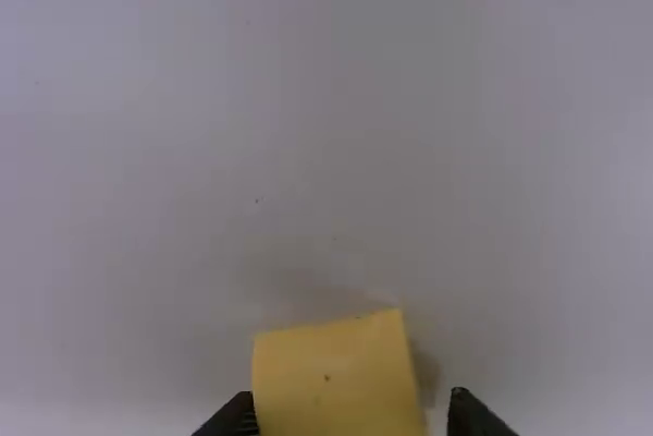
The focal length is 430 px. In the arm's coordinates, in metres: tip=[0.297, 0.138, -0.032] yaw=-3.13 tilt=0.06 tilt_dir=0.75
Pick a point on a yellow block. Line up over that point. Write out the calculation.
Yellow block: at (340, 414)
Where the gripper would land: (352, 413)
Gap right in the picture ≈ -0.002 m
Gap up in the picture ≈ 0.012 m
Picture right, in the arm's axes = (cos(yaw), sin(yaw)) = (cos(-3.13), sin(-3.13)) = (-1.000, -0.012)
Picture up, in the arm's axes = (-sin(yaw), cos(yaw)) = (0.012, -1.000)
Move = gap right × picture right + gap up × picture up = -0.002 × (-1.000, -0.012) + 0.012 × (0.012, -1.000) = (0.002, -0.012) m
New position = tip + move = (0.297, 0.138) + (0.002, -0.012) = (0.299, 0.126) m
Distance to move = √(0.002² + (-0.012)²) = 0.012 m
Already lined up (within 0.02 m)? 0.012 < 0.02, so yes
